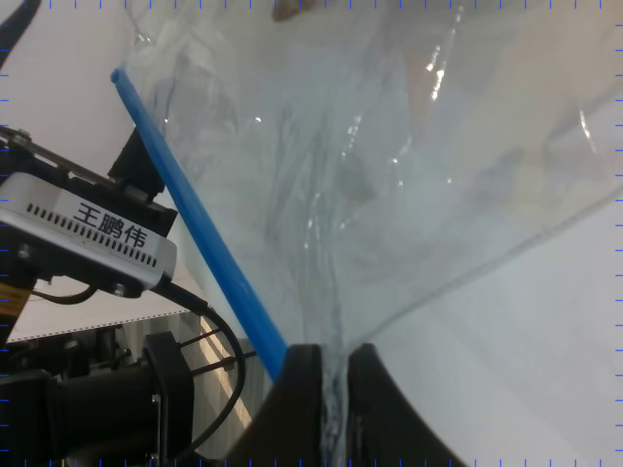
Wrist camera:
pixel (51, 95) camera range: 30.5 inches
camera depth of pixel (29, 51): 28.5 inches
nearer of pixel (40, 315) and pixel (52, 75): pixel (52, 75)
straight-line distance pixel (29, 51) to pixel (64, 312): 35.3 inches
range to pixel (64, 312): 58.0 inches
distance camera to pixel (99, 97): 31.5 inches
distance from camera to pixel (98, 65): 30.3 inches
